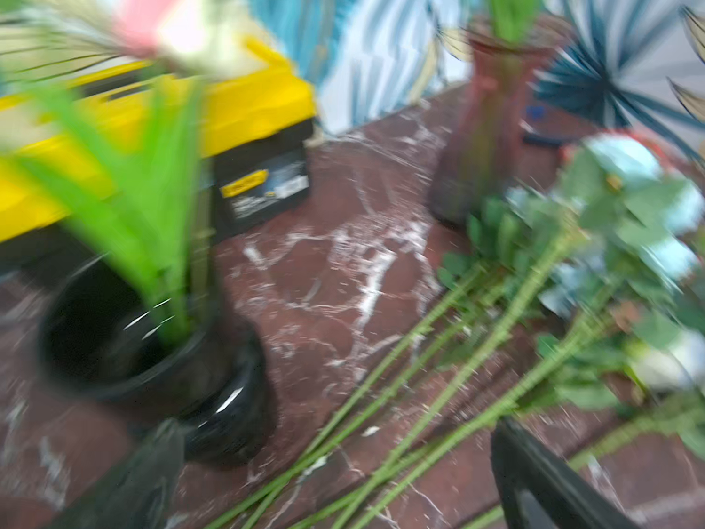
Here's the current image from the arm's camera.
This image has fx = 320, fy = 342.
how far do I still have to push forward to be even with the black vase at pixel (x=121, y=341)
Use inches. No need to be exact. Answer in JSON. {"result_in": 4}
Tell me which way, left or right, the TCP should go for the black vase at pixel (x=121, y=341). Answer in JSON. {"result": "left"}
